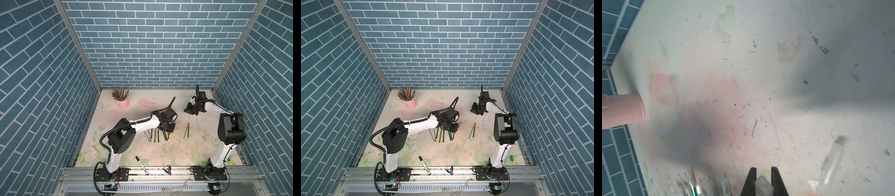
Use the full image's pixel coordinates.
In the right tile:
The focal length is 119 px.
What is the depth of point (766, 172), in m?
0.178
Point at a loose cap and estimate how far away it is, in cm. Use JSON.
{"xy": [832, 163], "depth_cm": 13.0}
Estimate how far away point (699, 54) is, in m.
0.209
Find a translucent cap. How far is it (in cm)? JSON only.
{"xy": [763, 189], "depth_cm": 7.4}
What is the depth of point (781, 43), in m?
0.135
